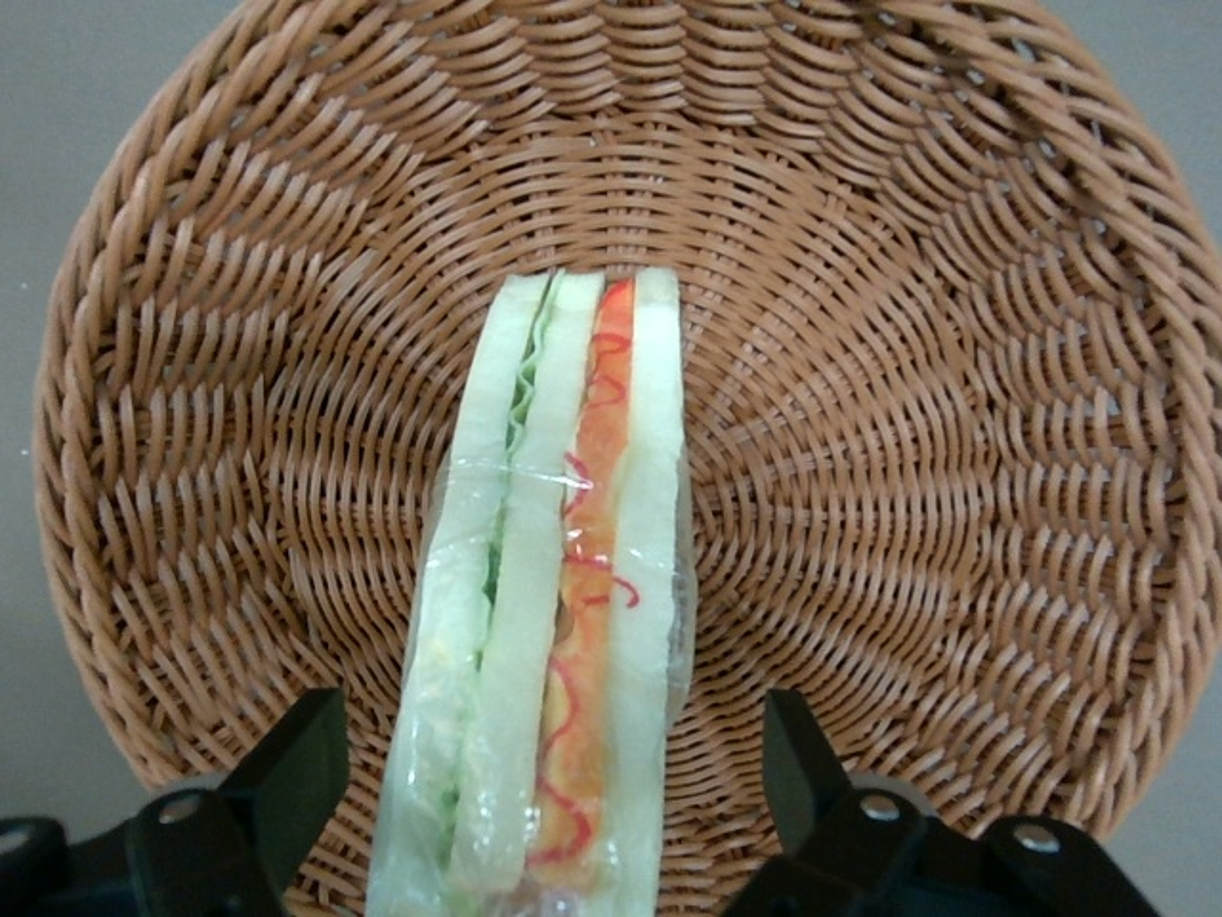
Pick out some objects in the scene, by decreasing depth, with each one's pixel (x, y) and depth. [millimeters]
1. brown wicker basket: [953, 316]; 210 mm
2. wrapped sandwich: [548, 667]; 135 mm

